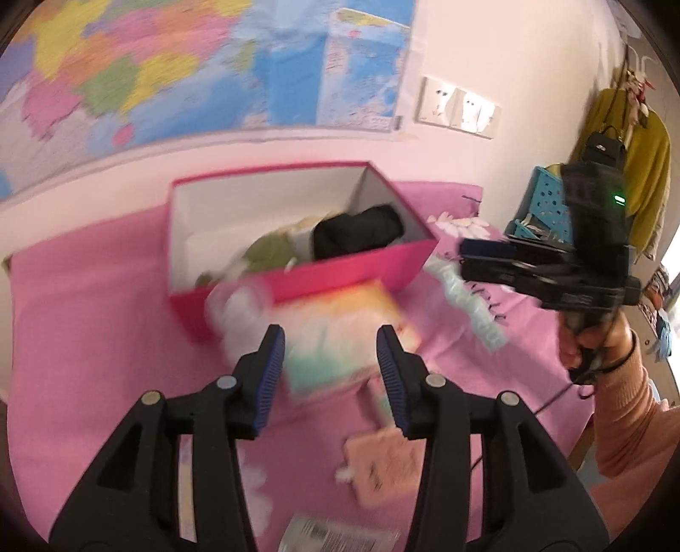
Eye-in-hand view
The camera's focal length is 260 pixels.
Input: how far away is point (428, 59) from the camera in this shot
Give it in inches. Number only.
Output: 11.6
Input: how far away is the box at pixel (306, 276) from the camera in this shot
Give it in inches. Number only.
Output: 8.7
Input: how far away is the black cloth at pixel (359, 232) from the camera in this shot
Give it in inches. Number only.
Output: 9.4
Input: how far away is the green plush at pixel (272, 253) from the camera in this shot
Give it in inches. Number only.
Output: 10.7
